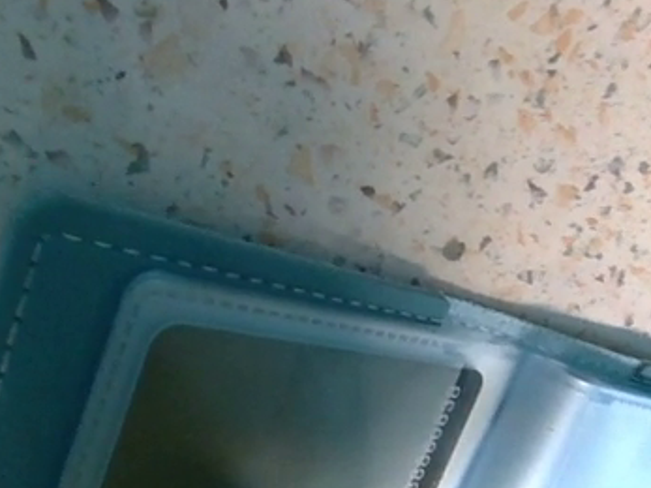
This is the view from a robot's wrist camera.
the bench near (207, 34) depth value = 8 centimetres
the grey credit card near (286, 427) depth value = 9 centimetres
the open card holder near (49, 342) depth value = 8 centimetres
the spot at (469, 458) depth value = 11 centimetres
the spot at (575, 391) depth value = 11 centimetres
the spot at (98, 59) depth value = 8 centimetres
